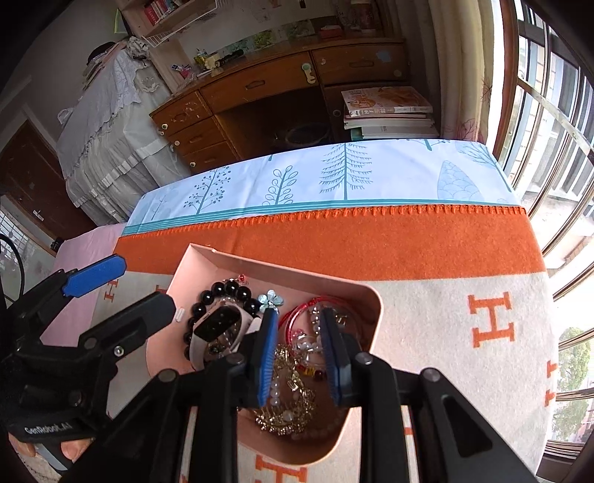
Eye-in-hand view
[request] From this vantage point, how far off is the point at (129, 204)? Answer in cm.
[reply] About 125.0 cm.
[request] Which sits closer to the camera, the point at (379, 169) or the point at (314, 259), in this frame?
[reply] The point at (314, 259).
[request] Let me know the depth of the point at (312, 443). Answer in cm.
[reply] About 12.0 cm.
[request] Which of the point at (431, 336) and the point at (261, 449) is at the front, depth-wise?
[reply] The point at (261, 449).
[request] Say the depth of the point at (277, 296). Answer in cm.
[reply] About 18.5 cm.
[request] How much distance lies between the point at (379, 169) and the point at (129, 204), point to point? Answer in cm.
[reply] About 165.9 cm.
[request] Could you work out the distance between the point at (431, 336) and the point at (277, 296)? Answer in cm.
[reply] About 12.8 cm.
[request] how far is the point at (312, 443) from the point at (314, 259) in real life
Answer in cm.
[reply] About 15.6 cm.
